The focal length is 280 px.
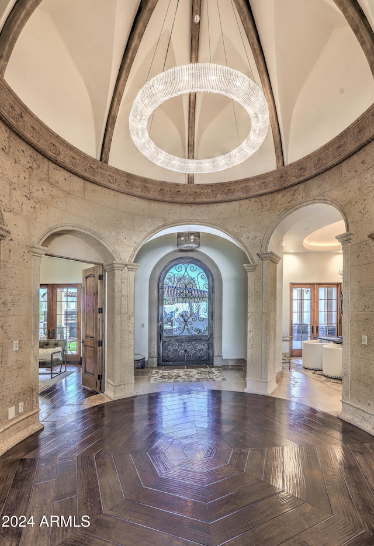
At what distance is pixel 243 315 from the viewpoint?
8000 mm

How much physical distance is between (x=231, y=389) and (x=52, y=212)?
4.81m

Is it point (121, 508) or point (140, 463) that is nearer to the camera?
point (121, 508)

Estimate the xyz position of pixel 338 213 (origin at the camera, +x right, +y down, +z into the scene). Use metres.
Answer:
(3.09, -1.22, 5.64)

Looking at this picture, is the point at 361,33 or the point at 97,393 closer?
the point at 361,33

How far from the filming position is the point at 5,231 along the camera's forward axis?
348 centimetres

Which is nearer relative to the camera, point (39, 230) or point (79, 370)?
point (39, 230)

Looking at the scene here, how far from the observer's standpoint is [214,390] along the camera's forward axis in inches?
224

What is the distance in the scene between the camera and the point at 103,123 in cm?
515

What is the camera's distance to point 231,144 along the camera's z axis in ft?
19.6

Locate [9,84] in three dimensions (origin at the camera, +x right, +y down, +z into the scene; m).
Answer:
(-2.34, -2.49, 3.66)

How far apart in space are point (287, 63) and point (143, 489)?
6.29 meters

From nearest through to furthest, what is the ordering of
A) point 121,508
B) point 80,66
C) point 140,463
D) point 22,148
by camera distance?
1. point 121,508
2. point 140,463
3. point 22,148
4. point 80,66

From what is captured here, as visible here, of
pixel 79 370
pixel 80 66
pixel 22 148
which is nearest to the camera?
pixel 22 148

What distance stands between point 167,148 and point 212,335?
16.6 feet

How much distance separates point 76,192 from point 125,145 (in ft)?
5.19

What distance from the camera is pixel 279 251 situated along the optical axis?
6520 mm

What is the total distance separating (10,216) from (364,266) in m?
5.00

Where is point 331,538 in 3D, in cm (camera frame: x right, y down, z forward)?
(112, 206, 215)

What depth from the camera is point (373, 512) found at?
2.40m

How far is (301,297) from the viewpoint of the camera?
32.1 feet

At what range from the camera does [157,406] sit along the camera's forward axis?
15.9 feet

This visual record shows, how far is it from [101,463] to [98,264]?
141 inches
